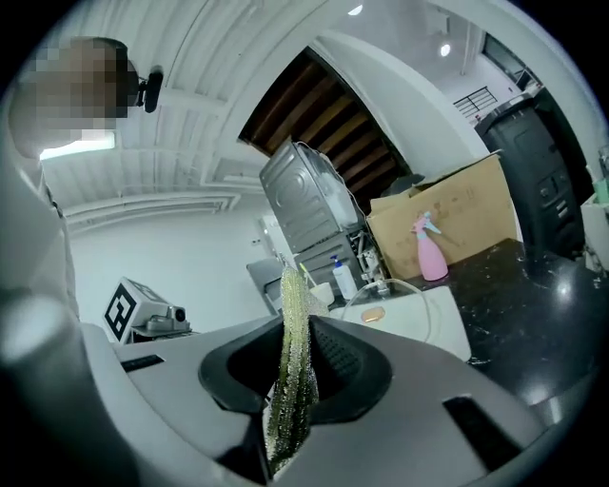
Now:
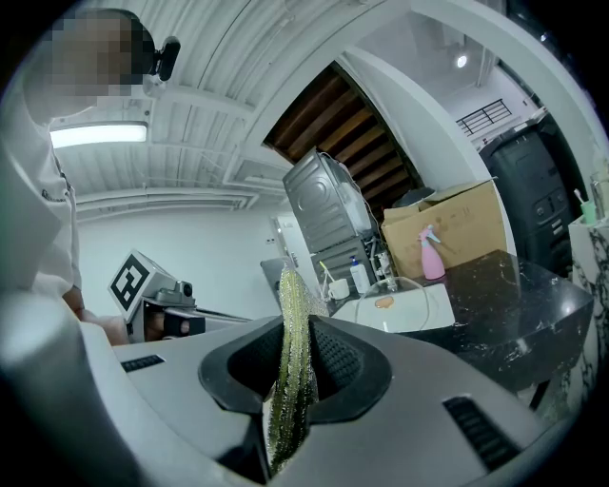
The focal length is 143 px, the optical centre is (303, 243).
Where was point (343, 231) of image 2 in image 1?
[325, 227]
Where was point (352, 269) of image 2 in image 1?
[335, 271]
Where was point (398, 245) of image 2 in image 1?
[388, 240]
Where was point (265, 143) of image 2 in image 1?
[240, 138]
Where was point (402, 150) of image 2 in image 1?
[387, 138]
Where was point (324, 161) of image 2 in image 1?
[300, 151]
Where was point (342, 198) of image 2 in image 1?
[322, 190]
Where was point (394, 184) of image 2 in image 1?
[381, 174]
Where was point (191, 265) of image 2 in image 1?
[175, 275]
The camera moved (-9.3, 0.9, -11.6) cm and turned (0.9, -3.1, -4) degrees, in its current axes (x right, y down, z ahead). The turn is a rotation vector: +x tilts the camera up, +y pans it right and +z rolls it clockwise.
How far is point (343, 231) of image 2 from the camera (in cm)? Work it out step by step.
In image 1: (325, 227)
Lens distortion: small
With the camera's turn undone = (325, 227) rotated by (-0.9, 3.1, 4) degrees = (334, 231)
Shift in x = 334 − 343 = -9 px, too small to triangulate
Depth by eye ≈ 107.1 cm
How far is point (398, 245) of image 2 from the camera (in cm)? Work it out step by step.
In image 1: (388, 240)
Lens distortion: too large to triangulate
Depth by eye ≈ 60.1 cm
